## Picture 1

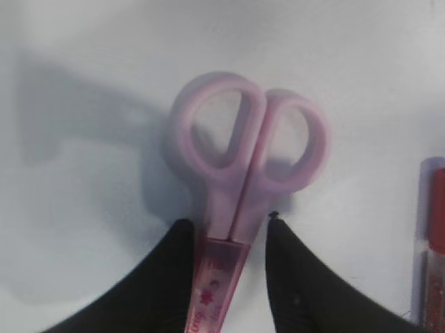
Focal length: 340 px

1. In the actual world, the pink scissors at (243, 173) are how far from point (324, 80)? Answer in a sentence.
Between the pink scissors at (243, 173) and point (324, 80), the distance is 4.2 cm.
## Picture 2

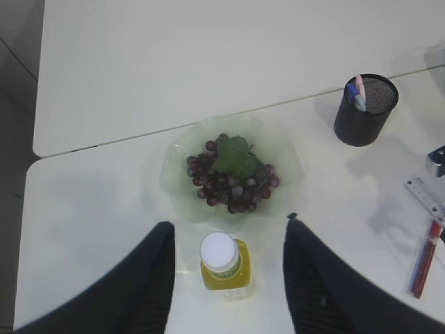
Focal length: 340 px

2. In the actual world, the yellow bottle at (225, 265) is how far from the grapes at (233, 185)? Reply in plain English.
Straight-line distance, the yellow bottle at (225, 265) to the grapes at (233, 185): 21.7 cm.
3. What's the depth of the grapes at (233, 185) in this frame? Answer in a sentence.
From the look of it, the grapes at (233, 185) are 56.1 cm from the camera.
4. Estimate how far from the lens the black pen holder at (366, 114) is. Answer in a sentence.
From the lens, the black pen holder at (366, 114) is about 54.2 cm away.
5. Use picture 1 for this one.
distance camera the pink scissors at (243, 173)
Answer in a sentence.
Looking through the camera, the pink scissors at (243, 173) are about 11.6 cm away.
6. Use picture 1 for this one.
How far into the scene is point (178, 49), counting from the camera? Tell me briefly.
The camera is separated from point (178, 49) by 10.5 cm.
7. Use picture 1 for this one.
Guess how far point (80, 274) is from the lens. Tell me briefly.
Looking through the camera, point (80, 274) is about 11.6 cm away.
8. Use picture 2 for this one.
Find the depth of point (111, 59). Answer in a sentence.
Relative to the camera, point (111, 59) sits at a depth of 81.3 cm.
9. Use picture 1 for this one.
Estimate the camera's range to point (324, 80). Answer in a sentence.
From where the picture was taken, point (324, 80) is about 11.6 cm away.
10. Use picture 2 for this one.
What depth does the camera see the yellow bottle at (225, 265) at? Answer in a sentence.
The yellow bottle at (225, 265) appears at a camera distance of 35.5 cm.
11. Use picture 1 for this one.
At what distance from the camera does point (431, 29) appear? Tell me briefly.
Measured from the camera, point (431, 29) is 11.9 cm away.
